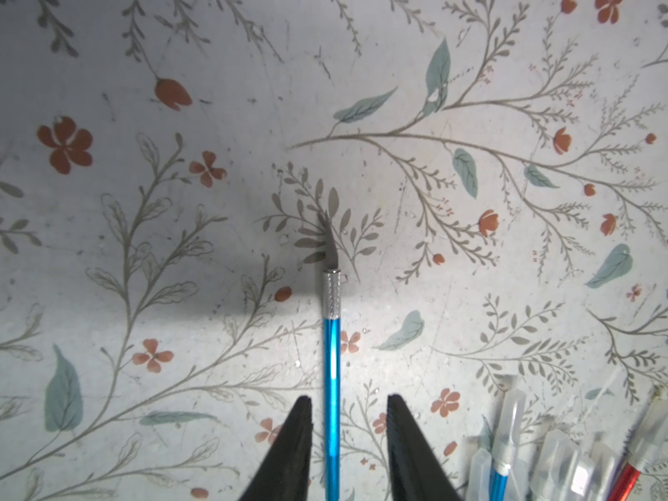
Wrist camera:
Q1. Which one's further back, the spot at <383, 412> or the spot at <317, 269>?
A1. spot at <383, 412>

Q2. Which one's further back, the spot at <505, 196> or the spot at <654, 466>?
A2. spot at <654, 466>

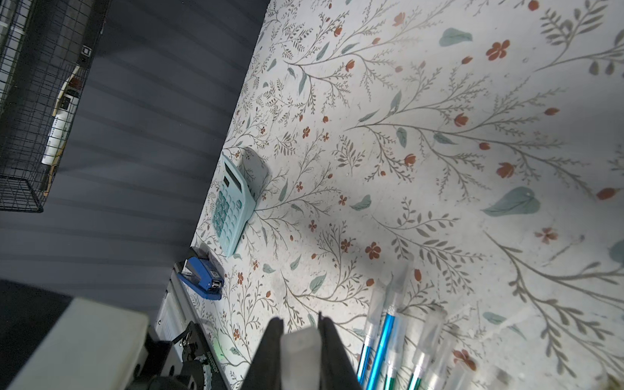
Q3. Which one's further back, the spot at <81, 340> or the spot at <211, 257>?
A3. spot at <211, 257>

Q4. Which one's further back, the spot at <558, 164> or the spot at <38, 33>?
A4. spot at <38, 33>

